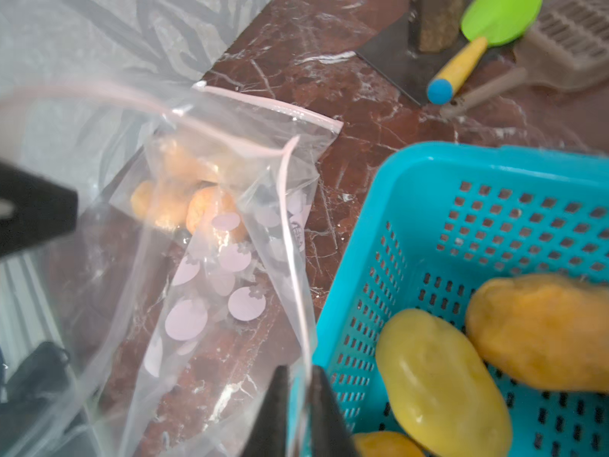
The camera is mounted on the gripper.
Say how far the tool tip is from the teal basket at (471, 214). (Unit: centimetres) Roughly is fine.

16 centimeters

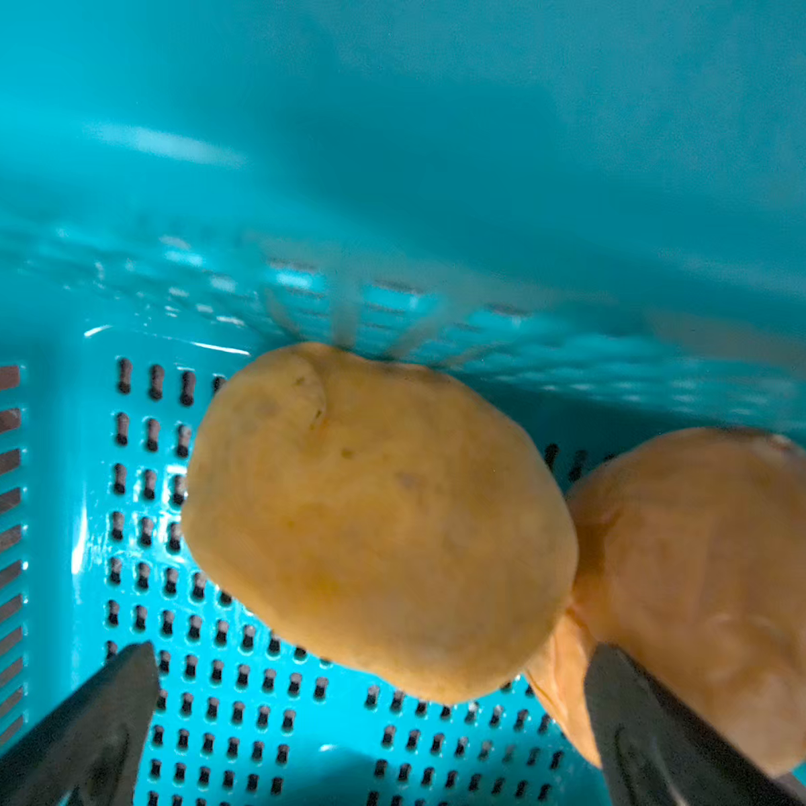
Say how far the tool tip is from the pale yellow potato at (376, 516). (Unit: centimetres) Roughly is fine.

3 centimeters

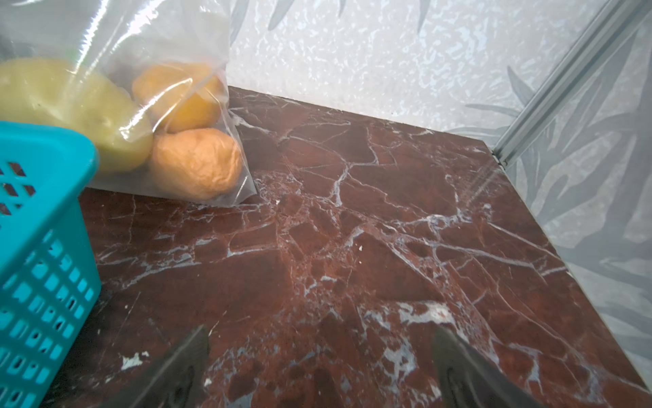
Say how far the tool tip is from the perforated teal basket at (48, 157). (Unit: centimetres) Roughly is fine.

16 centimeters

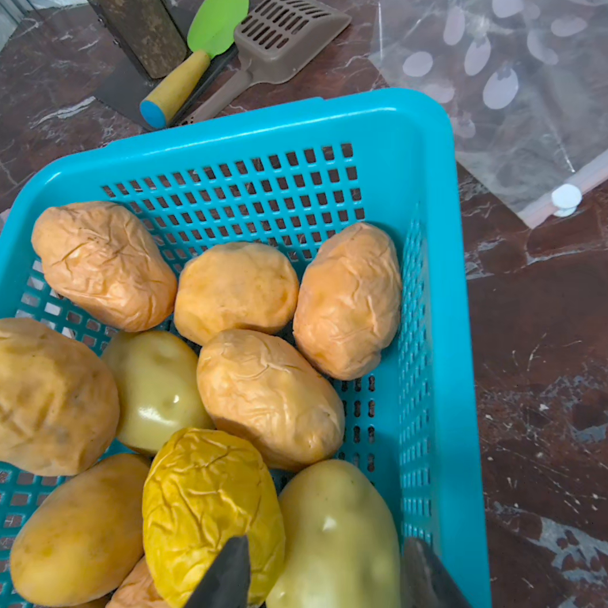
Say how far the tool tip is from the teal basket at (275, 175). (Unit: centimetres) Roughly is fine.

20 centimeters

